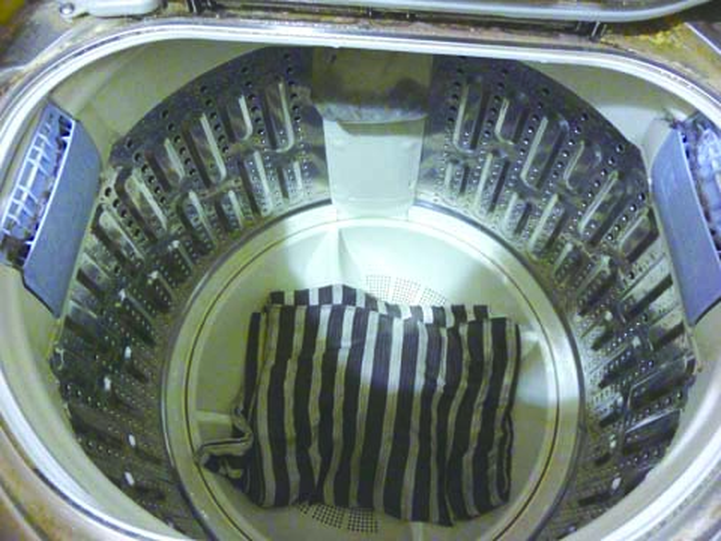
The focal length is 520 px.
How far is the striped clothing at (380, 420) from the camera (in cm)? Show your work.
Edge pixels: (197, 449), (512, 449)
Actual size ≈ 31.5 cm
Size in pixels = 512 − 197 = 315 px
Distance from the camera = focal length × actual size ÷ size in pixels = 520 × 31.5 ÷ 315 = 52.0 cm
